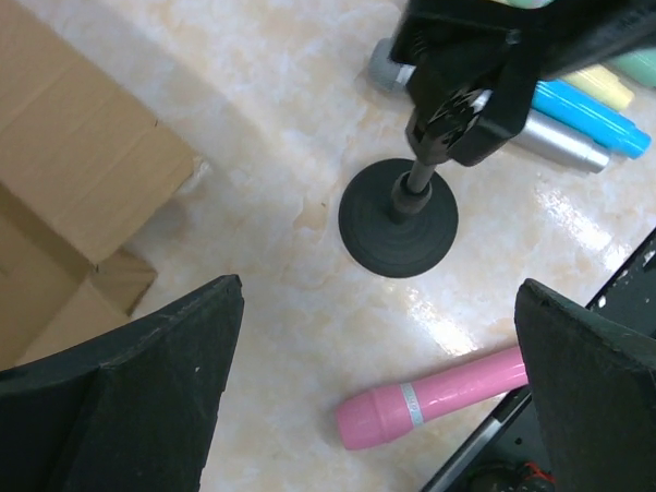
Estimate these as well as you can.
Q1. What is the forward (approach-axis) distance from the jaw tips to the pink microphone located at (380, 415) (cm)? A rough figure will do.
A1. About 5 cm.

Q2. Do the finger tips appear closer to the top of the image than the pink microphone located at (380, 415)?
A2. Yes.

